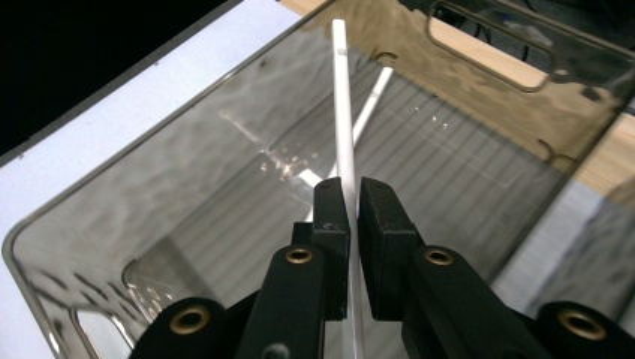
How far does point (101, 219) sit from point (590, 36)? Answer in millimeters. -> 261 millimeters.
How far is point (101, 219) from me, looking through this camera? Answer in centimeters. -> 16.5 centimeters.
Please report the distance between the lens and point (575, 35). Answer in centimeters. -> 16.3 centimeters.
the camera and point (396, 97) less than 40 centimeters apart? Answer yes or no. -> Yes.
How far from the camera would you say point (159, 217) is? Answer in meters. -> 0.197 meters.
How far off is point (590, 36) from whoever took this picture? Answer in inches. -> 6.3 inches.
